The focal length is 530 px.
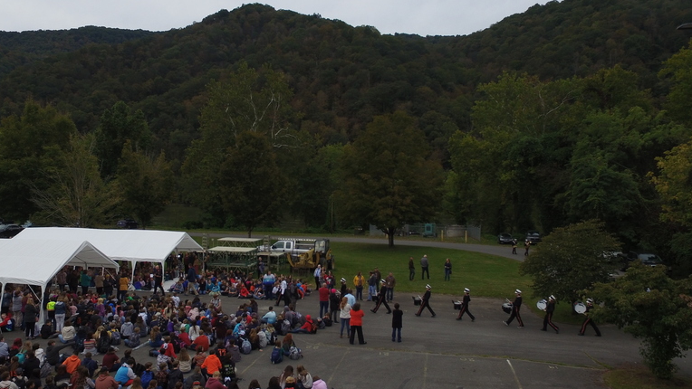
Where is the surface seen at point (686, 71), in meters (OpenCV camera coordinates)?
(26.78, -9.79, 43.94)

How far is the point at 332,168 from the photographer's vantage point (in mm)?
71244

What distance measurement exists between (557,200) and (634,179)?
5.37m

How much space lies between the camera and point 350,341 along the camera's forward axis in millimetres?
16553

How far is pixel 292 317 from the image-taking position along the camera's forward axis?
1747 centimetres

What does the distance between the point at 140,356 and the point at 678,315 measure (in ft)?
43.0

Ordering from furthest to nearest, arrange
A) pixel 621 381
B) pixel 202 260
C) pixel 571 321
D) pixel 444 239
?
pixel 444 239 > pixel 202 260 > pixel 571 321 > pixel 621 381

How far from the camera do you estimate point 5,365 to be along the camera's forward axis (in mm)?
10579

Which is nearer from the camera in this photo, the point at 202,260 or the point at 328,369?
the point at 328,369

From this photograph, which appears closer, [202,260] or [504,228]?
[202,260]

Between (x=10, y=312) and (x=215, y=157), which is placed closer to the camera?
(x=10, y=312)

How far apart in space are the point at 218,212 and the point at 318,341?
40740mm

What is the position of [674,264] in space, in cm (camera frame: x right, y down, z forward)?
(2112, 452, 3604)

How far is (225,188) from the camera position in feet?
136

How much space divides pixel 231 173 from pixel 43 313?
25878mm

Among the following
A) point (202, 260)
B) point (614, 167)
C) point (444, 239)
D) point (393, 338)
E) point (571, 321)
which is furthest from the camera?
point (444, 239)

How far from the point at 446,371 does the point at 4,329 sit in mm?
13683

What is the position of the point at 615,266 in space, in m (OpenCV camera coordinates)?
(9.80, 2.62, 20.25)

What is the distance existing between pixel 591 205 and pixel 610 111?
52.4 ft

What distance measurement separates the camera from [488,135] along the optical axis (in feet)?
184

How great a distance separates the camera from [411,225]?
5652cm

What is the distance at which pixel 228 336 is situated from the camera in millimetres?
14921

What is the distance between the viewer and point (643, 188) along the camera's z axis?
40.2 meters
